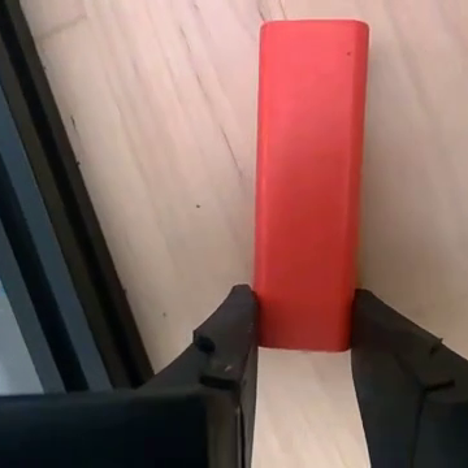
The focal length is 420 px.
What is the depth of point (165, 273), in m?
0.118
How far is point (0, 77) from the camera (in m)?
0.100
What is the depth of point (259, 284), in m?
0.095
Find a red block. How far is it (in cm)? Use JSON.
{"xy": [313, 51], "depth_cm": 8.7}
